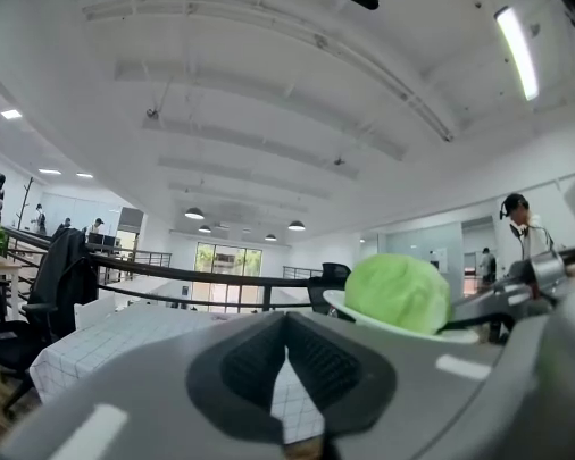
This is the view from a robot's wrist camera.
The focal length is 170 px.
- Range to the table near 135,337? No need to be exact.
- 50 centimetres
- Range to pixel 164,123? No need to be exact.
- 272 centimetres
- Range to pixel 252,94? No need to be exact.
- 217 centimetres
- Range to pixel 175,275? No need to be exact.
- 112 centimetres
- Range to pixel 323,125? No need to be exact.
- 279 centimetres
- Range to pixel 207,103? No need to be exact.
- 249 centimetres
